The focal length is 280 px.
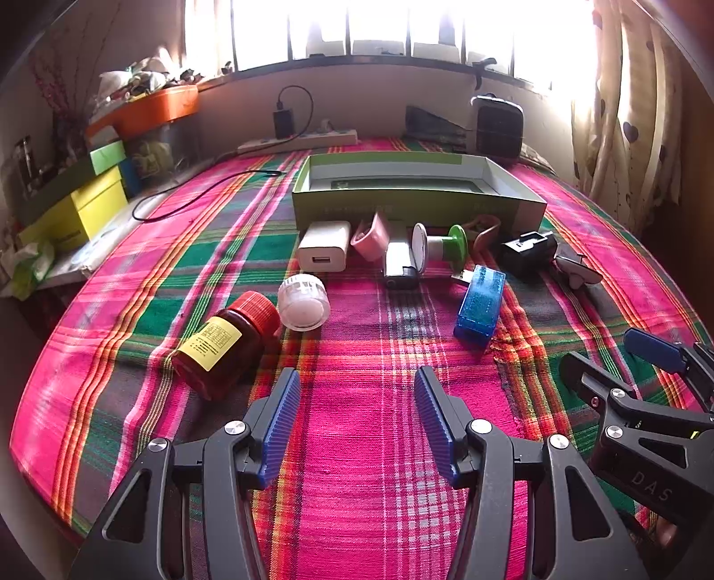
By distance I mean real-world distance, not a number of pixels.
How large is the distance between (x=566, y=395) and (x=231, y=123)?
0.774 m

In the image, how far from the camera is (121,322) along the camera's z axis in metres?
0.158

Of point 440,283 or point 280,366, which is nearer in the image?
point 280,366

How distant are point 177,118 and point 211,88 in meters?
0.156

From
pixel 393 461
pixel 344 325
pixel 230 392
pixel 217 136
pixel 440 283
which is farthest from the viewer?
pixel 217 136

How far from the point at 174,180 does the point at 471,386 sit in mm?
624

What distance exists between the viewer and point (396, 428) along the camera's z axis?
0.358 feet

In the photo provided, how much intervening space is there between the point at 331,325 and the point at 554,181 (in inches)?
21.29

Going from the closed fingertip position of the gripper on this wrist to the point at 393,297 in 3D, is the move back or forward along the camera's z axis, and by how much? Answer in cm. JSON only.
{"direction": "forward", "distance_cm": 3.8}

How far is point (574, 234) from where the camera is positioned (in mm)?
237

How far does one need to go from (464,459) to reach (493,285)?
0.382ft

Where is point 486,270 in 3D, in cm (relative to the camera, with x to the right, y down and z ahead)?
(8.3, -2.1, 16.2)

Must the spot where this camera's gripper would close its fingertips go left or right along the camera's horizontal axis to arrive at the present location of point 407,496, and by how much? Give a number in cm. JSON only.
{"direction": "right", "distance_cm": 2.0}

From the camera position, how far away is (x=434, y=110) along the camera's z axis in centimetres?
52.1

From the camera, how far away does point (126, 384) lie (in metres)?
0.120

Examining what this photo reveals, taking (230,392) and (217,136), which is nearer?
(230,392)

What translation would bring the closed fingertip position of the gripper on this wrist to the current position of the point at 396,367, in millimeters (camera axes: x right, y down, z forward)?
(20, -3, 0)

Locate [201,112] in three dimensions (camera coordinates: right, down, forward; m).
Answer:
(-0.392, -0.482, 0.489)

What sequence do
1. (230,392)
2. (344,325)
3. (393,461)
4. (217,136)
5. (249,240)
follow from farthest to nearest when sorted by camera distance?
(217,136)
(249,240)
(344,325)
(230,392)
(393,461)

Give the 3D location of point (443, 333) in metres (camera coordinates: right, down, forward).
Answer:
(0.048, 0.017, 0.146)

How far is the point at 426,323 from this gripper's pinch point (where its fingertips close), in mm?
51

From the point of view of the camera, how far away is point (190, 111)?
43.4 cm

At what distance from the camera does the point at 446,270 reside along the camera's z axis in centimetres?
18.6

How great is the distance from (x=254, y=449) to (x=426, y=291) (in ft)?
0.450

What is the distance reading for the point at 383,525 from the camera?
0.078 m

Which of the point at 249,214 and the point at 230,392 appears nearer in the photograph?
the point at 230,392

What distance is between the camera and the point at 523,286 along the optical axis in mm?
174
